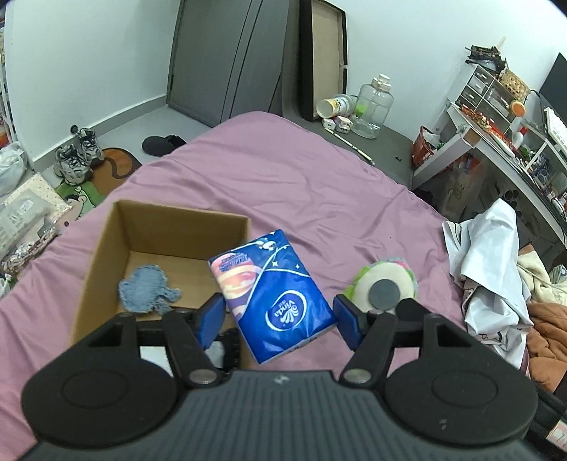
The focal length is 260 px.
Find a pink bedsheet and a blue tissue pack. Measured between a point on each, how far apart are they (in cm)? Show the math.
Pink bedsheet: pixel (343, 215), depth ≈ 46.6 cm
Blue tissue pack: pixel (278, 307), depth ≈ 13.4 cm
Offset across the image ≈ 13.7 cm
Depth offset = 46.6 - 13.4 = 33.2 cm
Distance = sqrt(offset across the image^2 + depth offset^2) = sqrt(13.7^2 + 33.2^2) = 35.9 cm
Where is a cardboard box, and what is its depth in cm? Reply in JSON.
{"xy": [170, 237], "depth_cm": 29.2}
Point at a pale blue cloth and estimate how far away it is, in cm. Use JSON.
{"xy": [146, 292], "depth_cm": 26.2}
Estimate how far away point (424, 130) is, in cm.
80.3
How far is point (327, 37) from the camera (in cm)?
72.3
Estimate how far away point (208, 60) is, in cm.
112.0
